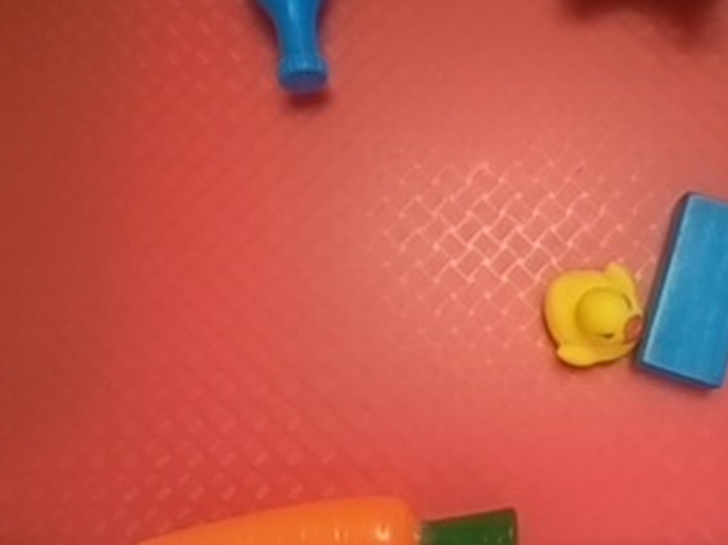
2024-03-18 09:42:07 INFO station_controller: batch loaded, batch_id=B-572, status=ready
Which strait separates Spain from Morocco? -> The Strait of Gibraltar
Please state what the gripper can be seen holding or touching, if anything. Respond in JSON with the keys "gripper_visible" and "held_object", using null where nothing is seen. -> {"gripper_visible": false, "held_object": null}
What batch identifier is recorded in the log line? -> The recorded batch identifier is B-572.
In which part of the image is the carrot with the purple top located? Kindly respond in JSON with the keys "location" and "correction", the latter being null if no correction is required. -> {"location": "bottom edge", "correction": "The top of the carrot is green, not purple."}
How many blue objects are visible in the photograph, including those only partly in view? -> Two blue objects
Camera-to-small yellow rubber duck near (598, 314) range? Roughly is fine. -> 270 mm
what is distance of the blue rectangular block near (703, 291) to the camera
Roughly is fine. -> 272 mm
